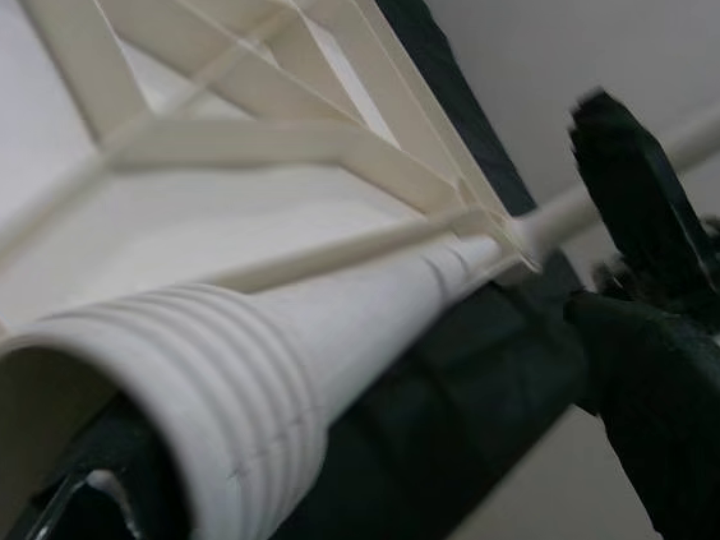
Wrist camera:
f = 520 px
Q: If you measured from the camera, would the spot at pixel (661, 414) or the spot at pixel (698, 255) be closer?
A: The spot at pixel (661, 414).
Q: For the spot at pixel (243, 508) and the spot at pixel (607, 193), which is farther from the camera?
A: The spot at pixel (607, 193).
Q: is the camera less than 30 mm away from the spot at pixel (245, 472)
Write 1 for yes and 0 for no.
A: 0
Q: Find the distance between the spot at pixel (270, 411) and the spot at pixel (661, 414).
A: Roughly 55 mm.
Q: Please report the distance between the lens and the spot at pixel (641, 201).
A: Roughly 178 mm.
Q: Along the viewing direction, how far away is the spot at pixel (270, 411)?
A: Roughly 70 mm.
